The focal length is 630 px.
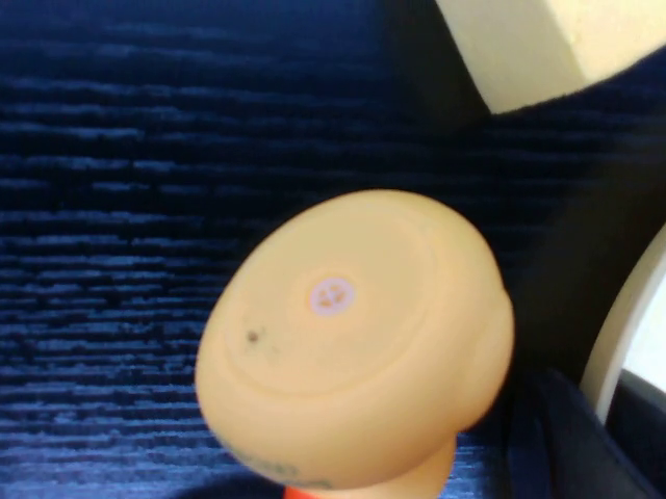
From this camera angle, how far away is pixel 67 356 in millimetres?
107

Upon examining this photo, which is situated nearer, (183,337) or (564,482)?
(564,482)

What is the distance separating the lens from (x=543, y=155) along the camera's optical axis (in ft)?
0.36

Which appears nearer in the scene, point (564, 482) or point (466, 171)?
point (564, 482)

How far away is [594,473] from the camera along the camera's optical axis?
7.8cm

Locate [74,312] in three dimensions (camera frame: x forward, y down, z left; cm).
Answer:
(10.6, 0.9, 4.2)

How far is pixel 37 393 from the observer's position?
4.25 inches

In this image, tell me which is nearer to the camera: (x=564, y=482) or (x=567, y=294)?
(x=564, y=482)

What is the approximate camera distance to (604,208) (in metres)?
0.11

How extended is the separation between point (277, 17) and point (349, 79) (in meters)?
0.01

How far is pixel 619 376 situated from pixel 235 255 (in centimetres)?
6.7

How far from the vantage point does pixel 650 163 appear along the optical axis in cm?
11.0

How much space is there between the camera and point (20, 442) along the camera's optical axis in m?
0.11

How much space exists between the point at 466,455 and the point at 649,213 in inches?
2.13

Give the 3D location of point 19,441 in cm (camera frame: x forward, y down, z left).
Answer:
(10.9, 3.2, 5.3)

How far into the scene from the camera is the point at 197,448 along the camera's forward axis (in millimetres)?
113

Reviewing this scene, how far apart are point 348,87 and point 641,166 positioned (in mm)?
53

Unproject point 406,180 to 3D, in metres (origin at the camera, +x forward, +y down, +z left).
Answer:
(0.107, -0.013, -0.013)

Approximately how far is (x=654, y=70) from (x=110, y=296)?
10.0 cm

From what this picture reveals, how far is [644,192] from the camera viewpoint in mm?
109
